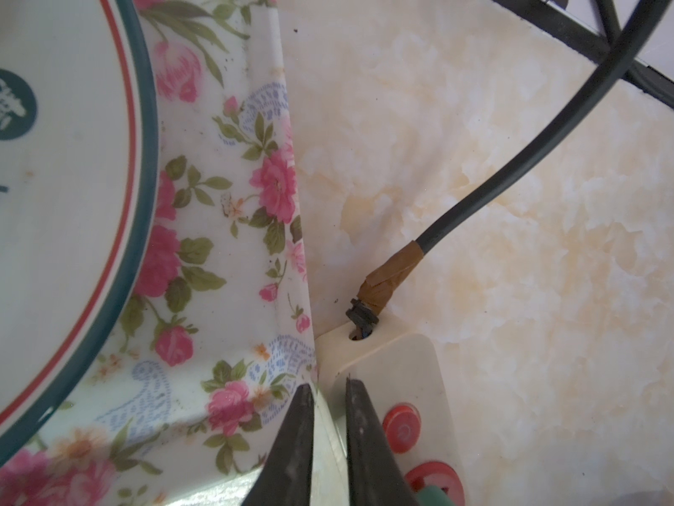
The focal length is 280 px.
How far does the camera sit from the point at <366, 133>? Answer: 5.1 inches
Give me the depth of the power strip at <394, 363>. Answer: 4.2 inches
Give the depth of the point at <484, 323> relative to the camera. Answer: 6.3 inches
The point at <151, 476> is less than 7.7 inches from camera, true? Yes or no? Answer: yes
distance camera the point at <324, 393> Answer: 4.0 inches
What distance is there between the point at <366, 133> and the power strip at <394, 363>? Answer: 3.6 inches
Please report the distance between the lens and the point at <613, 19>. Answer: 7.5 inches
I'm checking: the point at <265, 259> further than 9.1 inches from the camera? Yes or no? Answer: no
